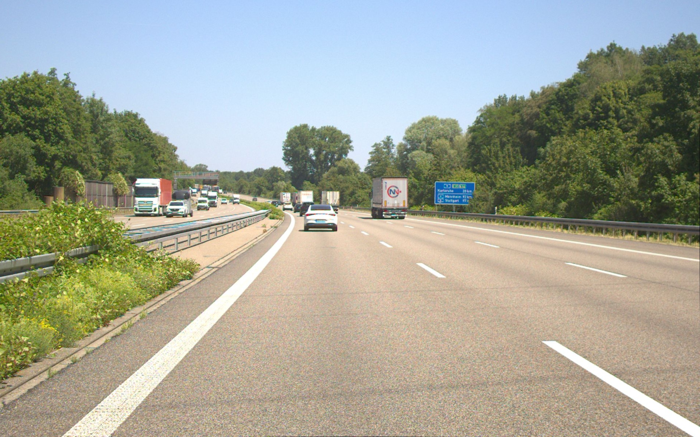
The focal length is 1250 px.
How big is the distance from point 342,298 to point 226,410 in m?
10.5

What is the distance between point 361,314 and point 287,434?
8.81m

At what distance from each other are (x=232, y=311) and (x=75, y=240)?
10.1 feet

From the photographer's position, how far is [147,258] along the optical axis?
22.0 m

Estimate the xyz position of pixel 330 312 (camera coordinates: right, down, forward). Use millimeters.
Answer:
(-238, 1348, 17232)

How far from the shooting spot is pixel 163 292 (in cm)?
1942

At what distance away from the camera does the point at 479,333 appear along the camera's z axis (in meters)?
14.5

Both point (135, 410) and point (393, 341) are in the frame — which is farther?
point (393, 341)

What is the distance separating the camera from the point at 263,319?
16.0 m

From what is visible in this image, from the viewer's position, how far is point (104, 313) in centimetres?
1479

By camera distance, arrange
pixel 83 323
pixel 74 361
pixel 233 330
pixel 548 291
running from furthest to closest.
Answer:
pixel 548 291, pixel 233 330, pixel 83 323, pixel 74 361

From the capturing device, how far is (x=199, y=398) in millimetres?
9632

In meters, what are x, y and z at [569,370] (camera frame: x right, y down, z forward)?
(2.01, 1.41, 11.33)

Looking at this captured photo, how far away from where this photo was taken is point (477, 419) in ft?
29.0

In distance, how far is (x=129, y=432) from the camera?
8.21 m

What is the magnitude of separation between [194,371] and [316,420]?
2589 millimetres

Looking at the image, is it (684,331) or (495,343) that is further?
(684,331)

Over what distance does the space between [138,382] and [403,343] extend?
3810mm

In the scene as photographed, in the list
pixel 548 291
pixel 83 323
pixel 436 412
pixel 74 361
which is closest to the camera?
pixel 436 412

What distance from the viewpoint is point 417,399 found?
31.8 ft

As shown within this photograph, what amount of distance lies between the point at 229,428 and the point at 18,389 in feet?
8.75

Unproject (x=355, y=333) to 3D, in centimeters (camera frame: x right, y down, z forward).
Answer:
(9, 138, 1444)

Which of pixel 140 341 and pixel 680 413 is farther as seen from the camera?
pixel 140 341
